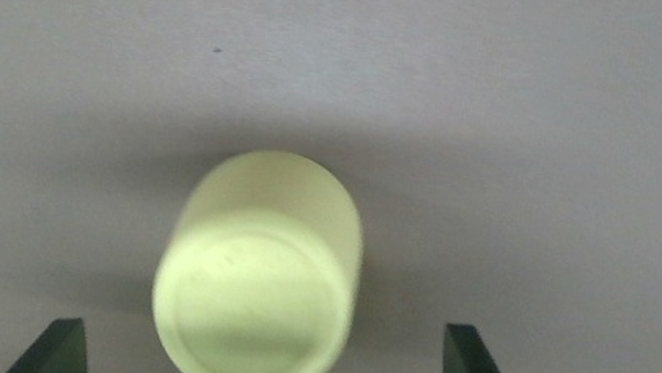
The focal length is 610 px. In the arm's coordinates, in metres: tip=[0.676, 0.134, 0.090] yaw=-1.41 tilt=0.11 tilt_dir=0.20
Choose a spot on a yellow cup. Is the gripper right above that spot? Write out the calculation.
Yellow cup: pixel (255, 284)
Going straight down, the gripper lands at: (272, 328)
Offset right in the picture: about -0.005 m
Offset up in the picture: about 0.013 m
Picture right, in the arm's axes = (cos(yaw), sin(yaw)) = (cos(-1.41), sin(-1.41)) = (0.160, -0.987)
Picture up, in the arm's axes = (-sin(yaw), cos(yaw)) = (0.987, 0.160)
Move = offset right * picture right + offset up * picture up = -0.005 * (0.160, -0.987) + 0.013 * (0.987, 0.160) = (0.012, 0.007) m
Goal = tip + move = (0.676, 0.134) + (0.012, 0.007) = (0.688, 0.141) m
Length of the move = sqrt(0.012^2 + 0.007^2) = 0.014 m
Lined up (within 0.02 m)? 0.014 < 0.02, so yes
